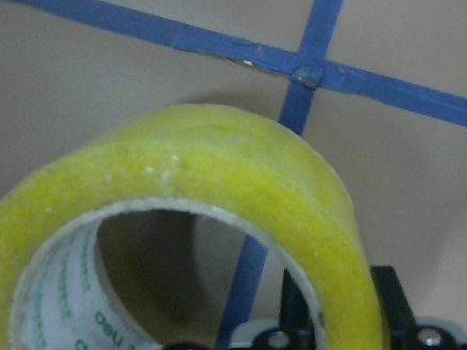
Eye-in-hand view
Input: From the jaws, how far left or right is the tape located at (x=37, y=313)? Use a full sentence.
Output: Taken left-right from the claw, the tape located at (x=37, y=313) is located 93 millimetres left.
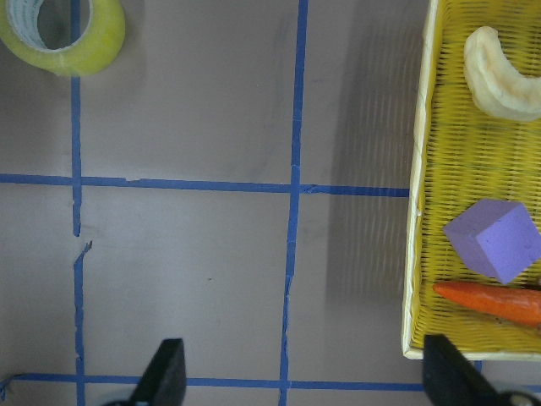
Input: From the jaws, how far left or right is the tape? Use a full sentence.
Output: Taken left-right from the claw, the tape is located 189 millimetres left.
